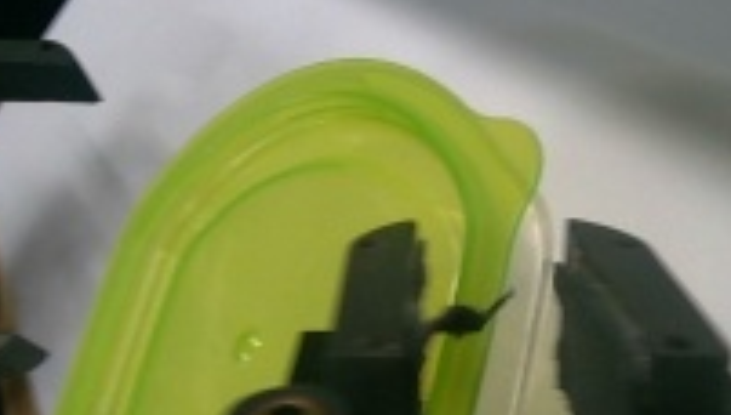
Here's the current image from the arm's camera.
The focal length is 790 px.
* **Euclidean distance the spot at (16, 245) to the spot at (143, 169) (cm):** 9.4
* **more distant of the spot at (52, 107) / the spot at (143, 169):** spot at (52, 107)
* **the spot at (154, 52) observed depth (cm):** 35.3
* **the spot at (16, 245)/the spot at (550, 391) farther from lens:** spot at (16, 245)
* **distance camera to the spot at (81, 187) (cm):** 34.6
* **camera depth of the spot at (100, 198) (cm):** 33.1
